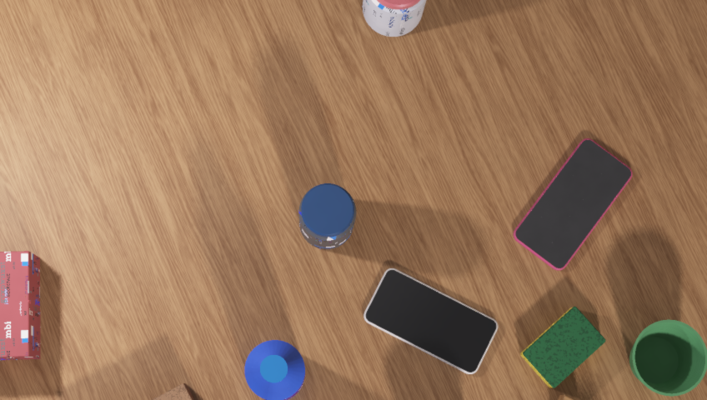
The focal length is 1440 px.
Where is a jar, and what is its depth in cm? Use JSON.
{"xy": [327, 216], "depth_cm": 163.6}
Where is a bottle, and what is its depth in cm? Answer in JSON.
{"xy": [275, 370], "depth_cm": 155.8}
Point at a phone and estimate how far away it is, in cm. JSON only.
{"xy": [573, 204], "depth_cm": 175.8}
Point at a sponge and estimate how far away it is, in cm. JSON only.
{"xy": [563, 347], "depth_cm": 171.2}
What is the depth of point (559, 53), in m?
1.79
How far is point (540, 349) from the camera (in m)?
1.71
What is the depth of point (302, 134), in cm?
176.8
